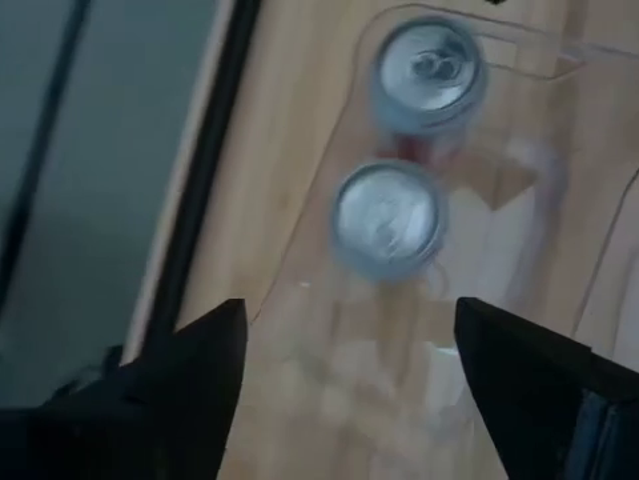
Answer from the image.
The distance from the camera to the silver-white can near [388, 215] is 0.209 metres.
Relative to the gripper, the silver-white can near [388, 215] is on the right.
